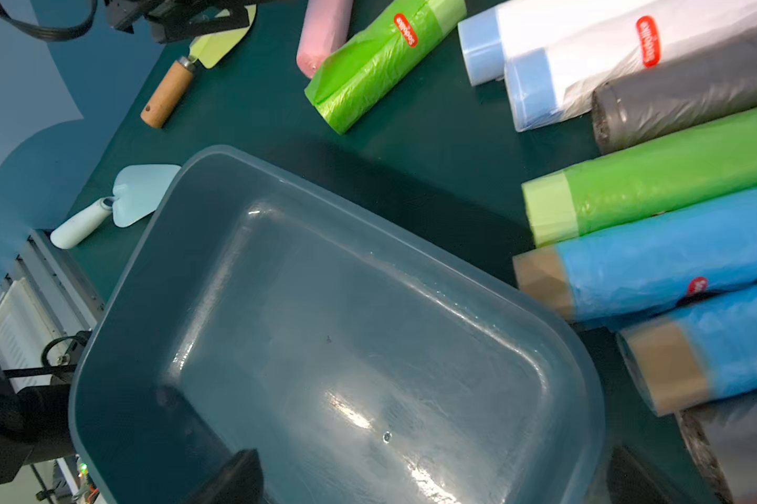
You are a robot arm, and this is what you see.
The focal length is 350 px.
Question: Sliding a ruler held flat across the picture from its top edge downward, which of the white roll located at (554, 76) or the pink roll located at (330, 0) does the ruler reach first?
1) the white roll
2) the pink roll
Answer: 2) the pink roll

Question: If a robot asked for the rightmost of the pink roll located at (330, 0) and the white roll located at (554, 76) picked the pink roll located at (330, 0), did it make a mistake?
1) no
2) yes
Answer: 2) yes

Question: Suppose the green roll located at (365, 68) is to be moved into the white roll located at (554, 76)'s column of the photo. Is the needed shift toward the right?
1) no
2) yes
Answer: 2) yes

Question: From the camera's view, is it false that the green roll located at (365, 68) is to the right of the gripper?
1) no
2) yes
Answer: 2) yes

